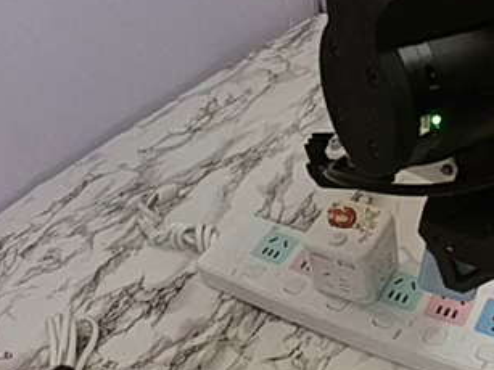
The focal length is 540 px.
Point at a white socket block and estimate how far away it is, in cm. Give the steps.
Pixel: (353, 240)
Edge pixels: (335, 295), (365, 205)
Apparent size = sqrt((365 - 335)^2 + (295 - 205)^2) = 95 px
Actual size ≈ 7.5 cm
Depth = focal length * actual size / apparent size = 540 * 7.5 / 95 = 42.6 cm
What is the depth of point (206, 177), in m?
0.64
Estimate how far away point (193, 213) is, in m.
0.59
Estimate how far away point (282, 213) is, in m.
0.56
